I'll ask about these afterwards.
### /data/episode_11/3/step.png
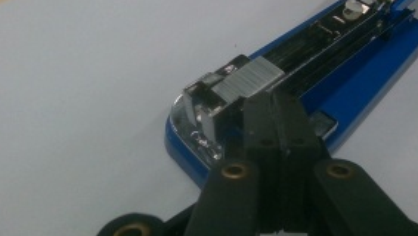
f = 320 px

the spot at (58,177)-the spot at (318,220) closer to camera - the spot at (318,220)
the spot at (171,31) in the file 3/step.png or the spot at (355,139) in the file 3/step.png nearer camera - the spot at (355,139) in the file 3/step.png
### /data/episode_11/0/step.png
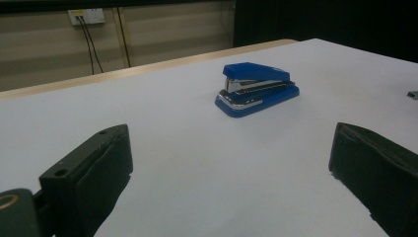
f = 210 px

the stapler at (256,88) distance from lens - 304 millimeters
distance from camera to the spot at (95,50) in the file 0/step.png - 1261 millimeters
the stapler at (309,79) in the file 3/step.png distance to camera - 116 millimeters
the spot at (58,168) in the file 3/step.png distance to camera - 136 millimeters
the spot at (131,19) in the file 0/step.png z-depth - 1349 millimeters
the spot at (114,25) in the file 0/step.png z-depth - 1315 millimeters
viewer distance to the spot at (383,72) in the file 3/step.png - 133 millimeters
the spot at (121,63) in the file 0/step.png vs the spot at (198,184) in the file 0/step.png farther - the spot at (121,63) in the file 0/step.png
